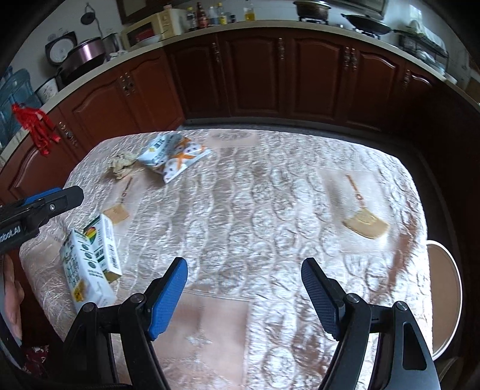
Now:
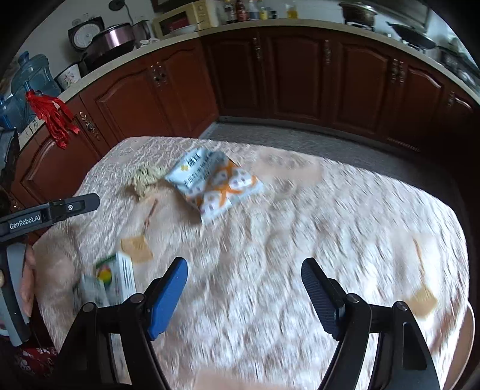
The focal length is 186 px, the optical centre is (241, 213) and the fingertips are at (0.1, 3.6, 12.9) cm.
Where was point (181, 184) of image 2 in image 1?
[150, 161]
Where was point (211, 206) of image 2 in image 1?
[171, 168]
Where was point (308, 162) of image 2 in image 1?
[248, 133]
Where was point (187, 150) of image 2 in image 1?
[154, 139]
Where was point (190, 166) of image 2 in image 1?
[156, 148]
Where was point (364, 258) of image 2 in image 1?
[296, 190]
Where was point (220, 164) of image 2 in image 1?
[178, 142]
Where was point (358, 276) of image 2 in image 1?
[293, 204]
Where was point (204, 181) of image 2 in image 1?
[166, 156]
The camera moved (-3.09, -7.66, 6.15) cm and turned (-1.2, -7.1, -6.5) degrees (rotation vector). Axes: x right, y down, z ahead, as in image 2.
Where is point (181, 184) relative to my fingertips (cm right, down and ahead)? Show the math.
In image 1: (150, 161)
Lens distortion: too large to triangulate
Estimated depth ≈ 26.6 cm
Right of the camera ≈ -8.9 cm
Down from the camera ≈ -4.3 cm
From the fingertips = (right, down, depth) - fingertips = (-8.9, -4.3, 26.6) - (0.1, 3.6, 12.9) = (-9.0, -7.9, 13.7) cm
Would the fingertips close on that exact spot? no
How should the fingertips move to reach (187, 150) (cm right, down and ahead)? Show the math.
In image 1: (154, 139)
Lens distortion: too large to triangulate
Estimated depth ≈ 32.1 cm
Right of the camera ≈ -10.0 cm
Down from the camera ≈ -11.6 cm
From the fingertips = (right, down, depth) - fingertips = (-10.0, -11.6, 32.1) - (0.1, 3.6, 12.9) = (-10.1, -15.2, 19.2) cm
Would the fingertips close on that exact spot? no
